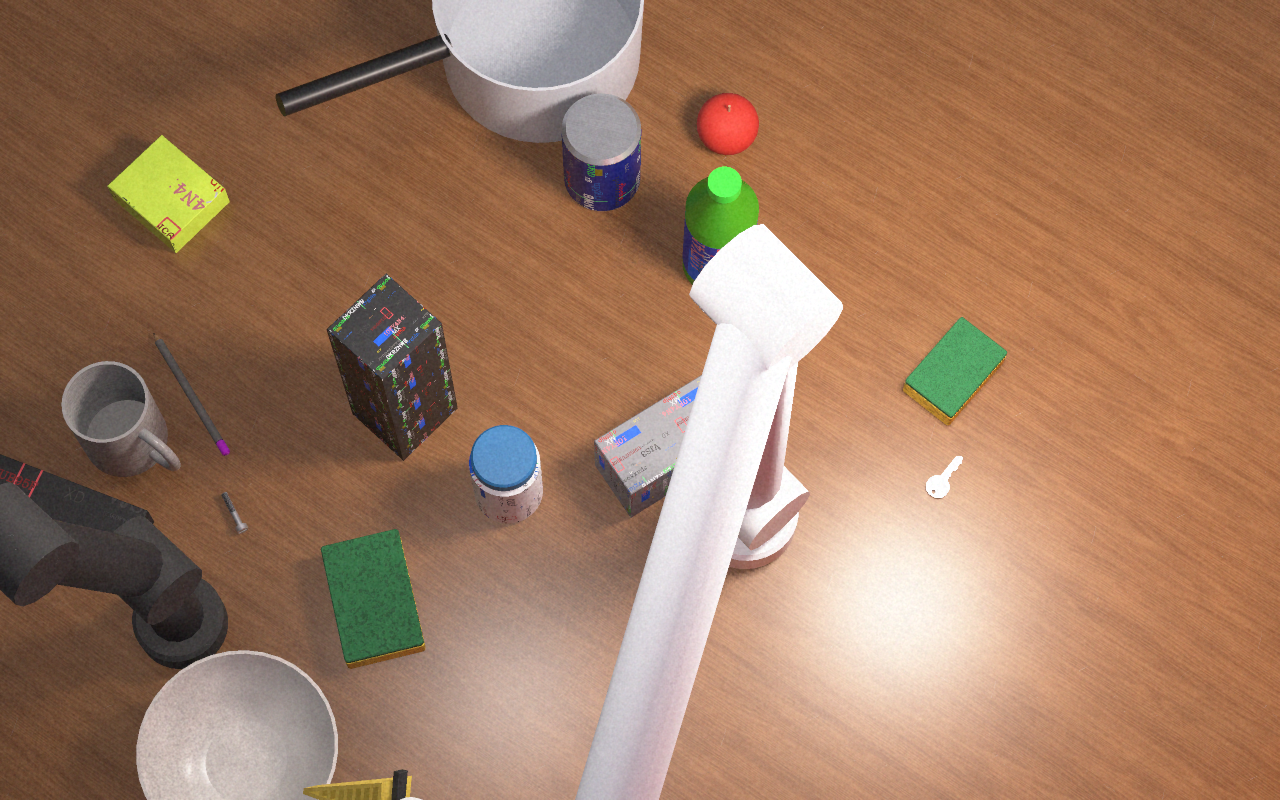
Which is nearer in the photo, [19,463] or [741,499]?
[741,499]

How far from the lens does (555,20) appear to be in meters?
2.405

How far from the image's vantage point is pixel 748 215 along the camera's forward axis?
7.179 feet

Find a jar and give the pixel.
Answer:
[506,474]

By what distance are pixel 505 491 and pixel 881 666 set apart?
37.4 centimetres

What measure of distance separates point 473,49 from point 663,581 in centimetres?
86.0

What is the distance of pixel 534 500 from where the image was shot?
7.221 feet

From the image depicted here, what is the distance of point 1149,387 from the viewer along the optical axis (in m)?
2.281

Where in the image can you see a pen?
(191, 395)

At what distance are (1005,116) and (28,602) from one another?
1.091 metres

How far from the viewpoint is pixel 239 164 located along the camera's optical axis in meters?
2.354

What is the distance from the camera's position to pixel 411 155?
2.358 m

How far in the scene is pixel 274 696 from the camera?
2.156 metres

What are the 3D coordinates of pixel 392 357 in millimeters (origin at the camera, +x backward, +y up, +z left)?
(-2056, 36, 209)

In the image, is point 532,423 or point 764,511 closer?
point 764,511

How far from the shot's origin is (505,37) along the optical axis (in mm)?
2399

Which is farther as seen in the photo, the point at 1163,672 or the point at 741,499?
the point at 1163,672

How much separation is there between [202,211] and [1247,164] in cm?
100.8

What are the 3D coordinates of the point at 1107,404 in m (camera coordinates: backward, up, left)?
(-2.275, -0.004, -0.438)
